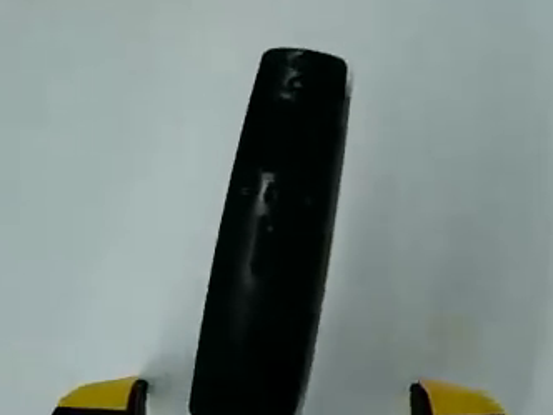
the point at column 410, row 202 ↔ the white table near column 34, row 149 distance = 188mm
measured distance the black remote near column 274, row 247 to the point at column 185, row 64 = 102mm
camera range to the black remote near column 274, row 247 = 128mm
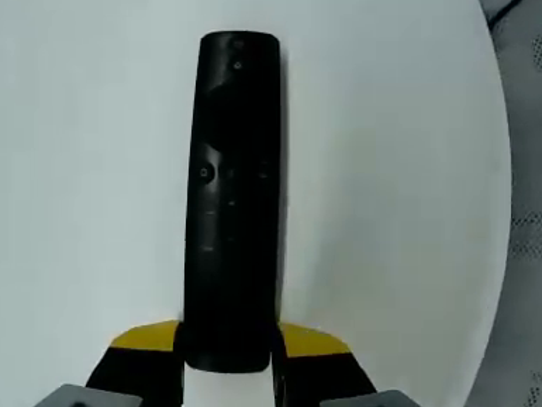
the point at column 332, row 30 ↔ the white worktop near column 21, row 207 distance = 202mm
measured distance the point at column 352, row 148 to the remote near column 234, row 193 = 65mm
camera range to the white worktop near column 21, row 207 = 124mm
